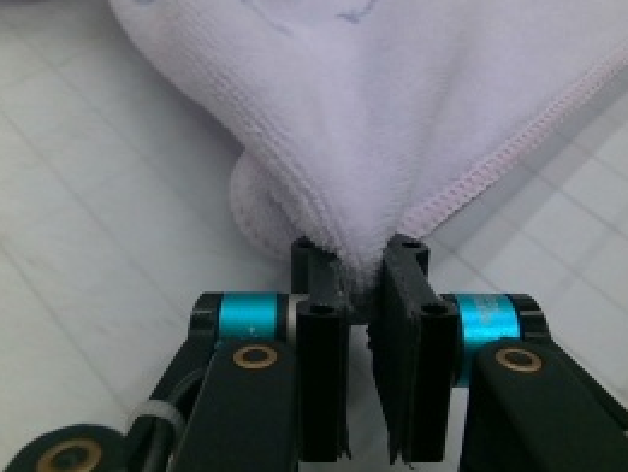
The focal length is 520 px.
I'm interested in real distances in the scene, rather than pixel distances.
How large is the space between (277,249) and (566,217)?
8.3 centimetres

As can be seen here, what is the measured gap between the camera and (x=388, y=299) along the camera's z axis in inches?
3.44

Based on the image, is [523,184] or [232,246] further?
[523,184]

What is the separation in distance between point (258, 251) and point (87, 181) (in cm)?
5.1

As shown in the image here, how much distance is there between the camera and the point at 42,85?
0.486 feet

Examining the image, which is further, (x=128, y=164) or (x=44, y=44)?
(x=44, y=44)

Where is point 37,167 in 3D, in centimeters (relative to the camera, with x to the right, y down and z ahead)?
(-7.1, -1.7, 13.2)

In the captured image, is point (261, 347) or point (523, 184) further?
point (523, 184)

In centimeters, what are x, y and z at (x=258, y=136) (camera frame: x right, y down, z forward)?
(-1.1, -1.9, 9.9)

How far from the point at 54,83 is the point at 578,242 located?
0.495ft

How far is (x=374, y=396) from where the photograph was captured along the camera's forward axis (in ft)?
0.307

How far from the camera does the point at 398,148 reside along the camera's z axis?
0.110 m

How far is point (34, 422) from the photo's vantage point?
97 millimetres

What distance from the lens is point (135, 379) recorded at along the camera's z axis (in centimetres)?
10.4

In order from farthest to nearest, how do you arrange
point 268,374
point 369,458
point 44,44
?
point 44,44 > point 369,458 > point 268,374

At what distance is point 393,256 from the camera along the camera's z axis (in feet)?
0.303

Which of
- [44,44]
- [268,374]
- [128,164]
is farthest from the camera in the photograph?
[44,44]

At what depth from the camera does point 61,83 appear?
0.149 metres

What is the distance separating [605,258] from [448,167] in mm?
49

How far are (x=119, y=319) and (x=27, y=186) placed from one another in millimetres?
45

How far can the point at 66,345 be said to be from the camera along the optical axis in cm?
10.6

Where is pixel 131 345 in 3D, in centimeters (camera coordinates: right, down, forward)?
(-3.8, 2.3, 10.8)

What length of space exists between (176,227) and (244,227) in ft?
0.060
